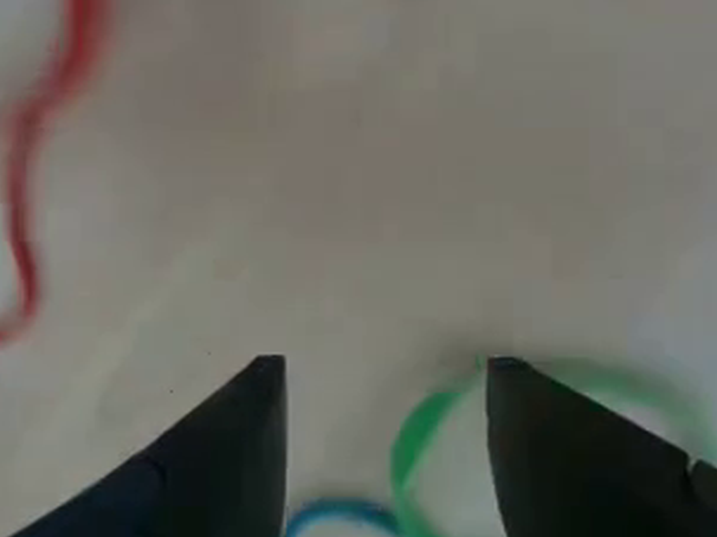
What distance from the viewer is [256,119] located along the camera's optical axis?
0.431ft

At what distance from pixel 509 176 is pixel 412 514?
0.243 ft

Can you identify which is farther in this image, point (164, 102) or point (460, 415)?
point (460, 415)

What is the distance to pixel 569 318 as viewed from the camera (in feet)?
0.477

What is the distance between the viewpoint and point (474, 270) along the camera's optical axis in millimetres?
142

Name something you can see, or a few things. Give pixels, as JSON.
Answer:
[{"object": "green band", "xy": [479, 512]}]

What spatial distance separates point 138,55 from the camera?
0.418 feet

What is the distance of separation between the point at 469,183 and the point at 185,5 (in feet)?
0.187

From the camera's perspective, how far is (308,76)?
12.9cm

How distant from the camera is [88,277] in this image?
5.61 inches

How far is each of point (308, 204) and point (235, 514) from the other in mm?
76

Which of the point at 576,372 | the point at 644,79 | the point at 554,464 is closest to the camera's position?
the point at 554,464

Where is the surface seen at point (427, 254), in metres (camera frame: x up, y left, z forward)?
(0.003, -0.012, 0.141)

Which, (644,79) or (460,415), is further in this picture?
(460,415)

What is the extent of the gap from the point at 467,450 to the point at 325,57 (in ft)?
0.268

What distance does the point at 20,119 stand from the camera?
0.131 meters

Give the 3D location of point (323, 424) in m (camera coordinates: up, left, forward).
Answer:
(-0.031, 0.007, 0.154)

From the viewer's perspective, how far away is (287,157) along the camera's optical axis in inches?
5.27
